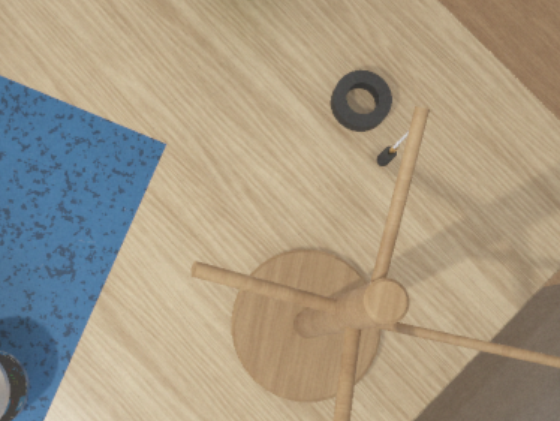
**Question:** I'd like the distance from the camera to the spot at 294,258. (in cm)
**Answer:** Approximately 82.2 cm

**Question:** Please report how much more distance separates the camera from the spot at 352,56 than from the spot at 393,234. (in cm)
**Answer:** Approximately 36.3 cm

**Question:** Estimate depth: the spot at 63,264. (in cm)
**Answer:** Approximately 81.2 cm

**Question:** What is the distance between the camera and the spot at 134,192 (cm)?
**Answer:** Approximately 83.0 cm

